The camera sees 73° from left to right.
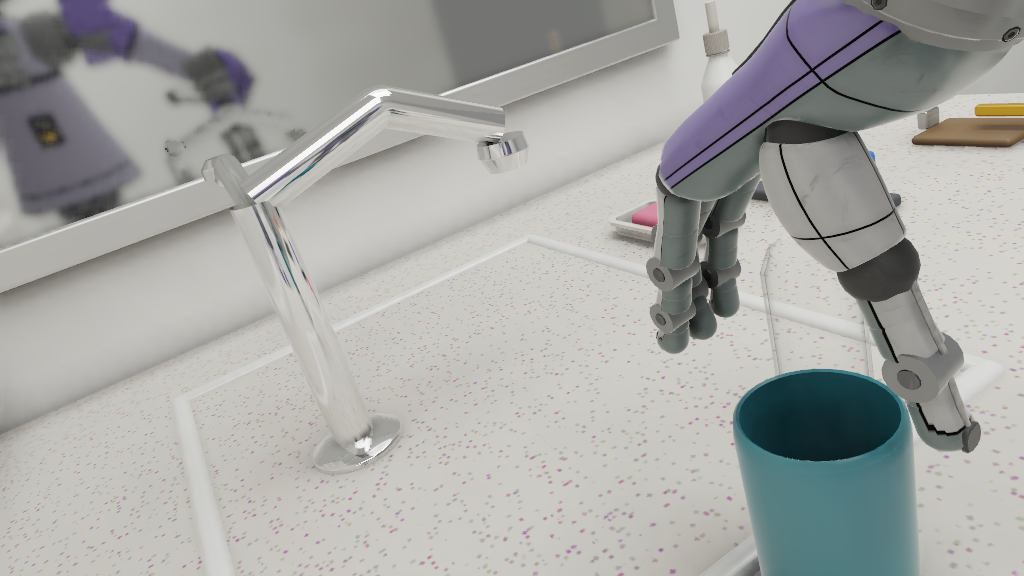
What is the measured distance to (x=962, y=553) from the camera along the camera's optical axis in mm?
295

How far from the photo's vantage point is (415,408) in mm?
536

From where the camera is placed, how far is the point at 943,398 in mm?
210

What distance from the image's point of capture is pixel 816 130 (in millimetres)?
197

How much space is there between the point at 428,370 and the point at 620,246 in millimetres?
255

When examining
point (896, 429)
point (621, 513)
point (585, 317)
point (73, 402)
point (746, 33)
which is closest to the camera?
point (896, 429)

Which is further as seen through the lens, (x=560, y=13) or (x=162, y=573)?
(x=560, y=13)

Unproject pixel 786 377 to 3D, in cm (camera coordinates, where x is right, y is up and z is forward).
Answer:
(11.3, -3.7, 28.6)

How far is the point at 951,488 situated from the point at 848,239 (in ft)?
0.656

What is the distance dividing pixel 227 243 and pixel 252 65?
200 millimetres

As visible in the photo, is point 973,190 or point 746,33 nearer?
point 973,190

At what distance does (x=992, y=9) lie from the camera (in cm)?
15.3

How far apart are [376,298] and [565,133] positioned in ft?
1.247

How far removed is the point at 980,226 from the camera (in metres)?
0.550

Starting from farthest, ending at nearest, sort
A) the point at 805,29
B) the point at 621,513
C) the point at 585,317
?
the point at 585,317, the point at 621,513, the point at 805,29

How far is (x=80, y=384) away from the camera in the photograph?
29.72 inches

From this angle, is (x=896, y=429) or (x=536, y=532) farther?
(x=536, y=532)

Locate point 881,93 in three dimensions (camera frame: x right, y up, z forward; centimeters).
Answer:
(9.5, 5.0, 18.0)

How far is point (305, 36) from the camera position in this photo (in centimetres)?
76.7

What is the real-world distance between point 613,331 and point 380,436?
0.199m

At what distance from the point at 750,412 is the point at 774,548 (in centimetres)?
5.2

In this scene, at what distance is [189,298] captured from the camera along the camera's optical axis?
2.593 ft

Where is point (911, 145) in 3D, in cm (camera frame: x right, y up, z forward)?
(43.4, 15.5, 75.8)
